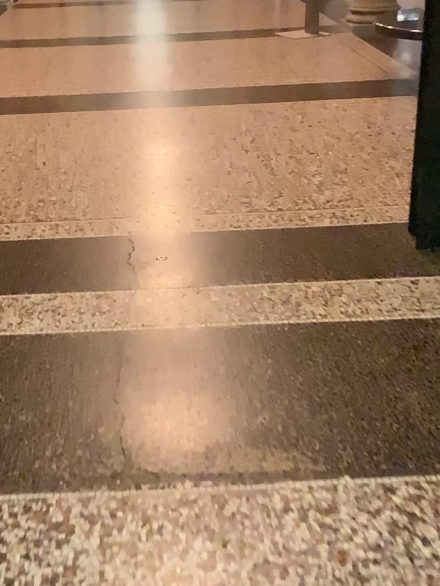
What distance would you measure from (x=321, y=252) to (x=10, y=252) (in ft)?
3.83

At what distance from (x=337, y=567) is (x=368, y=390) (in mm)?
646

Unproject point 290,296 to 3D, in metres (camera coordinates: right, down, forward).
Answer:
(0.23, 0.01, 2.80)

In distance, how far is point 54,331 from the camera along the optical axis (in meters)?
2.60

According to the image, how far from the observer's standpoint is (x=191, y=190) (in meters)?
3.76

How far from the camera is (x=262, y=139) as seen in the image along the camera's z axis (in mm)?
4481

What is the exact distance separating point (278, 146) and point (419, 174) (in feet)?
4.53

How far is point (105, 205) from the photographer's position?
3593mm

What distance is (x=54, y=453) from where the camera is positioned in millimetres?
2035

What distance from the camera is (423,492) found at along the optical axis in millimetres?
1908

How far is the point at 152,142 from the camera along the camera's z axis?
444 cm

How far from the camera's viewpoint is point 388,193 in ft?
12.1

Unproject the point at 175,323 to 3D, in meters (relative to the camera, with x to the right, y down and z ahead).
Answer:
(-0.14, 0.10, 2.65)

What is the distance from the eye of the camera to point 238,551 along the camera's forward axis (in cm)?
176

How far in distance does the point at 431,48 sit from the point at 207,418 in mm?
1563

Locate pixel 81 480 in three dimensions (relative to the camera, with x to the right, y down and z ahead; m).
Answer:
(-0.32, 0.43, 1.95)
